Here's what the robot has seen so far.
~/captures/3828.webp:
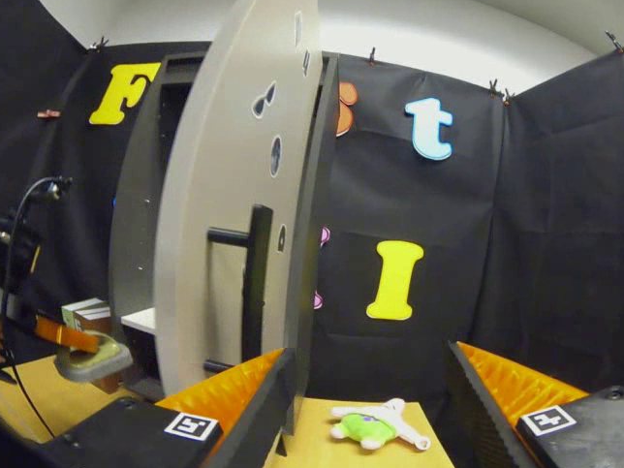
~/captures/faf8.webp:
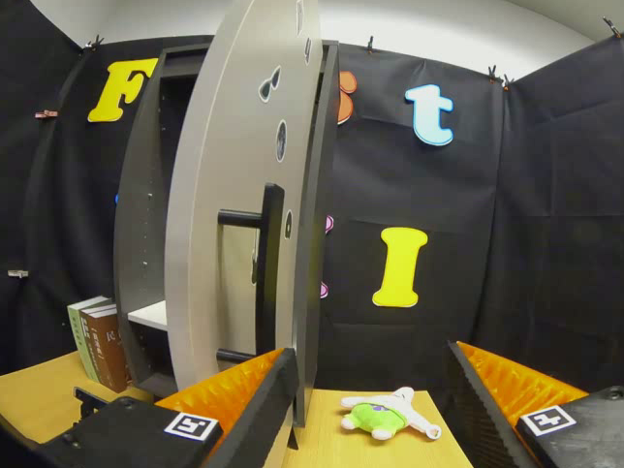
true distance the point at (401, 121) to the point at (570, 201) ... 67 cm
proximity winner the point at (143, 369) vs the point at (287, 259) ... The point at (287, 259)
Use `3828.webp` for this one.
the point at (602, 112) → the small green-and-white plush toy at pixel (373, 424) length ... 119 cm
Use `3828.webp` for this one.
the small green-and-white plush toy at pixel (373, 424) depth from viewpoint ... 59 cm
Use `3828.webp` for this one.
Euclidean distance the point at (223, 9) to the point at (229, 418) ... 186 cm
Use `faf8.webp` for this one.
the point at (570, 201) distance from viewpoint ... 69 cm
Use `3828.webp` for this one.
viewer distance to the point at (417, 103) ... 104 cm
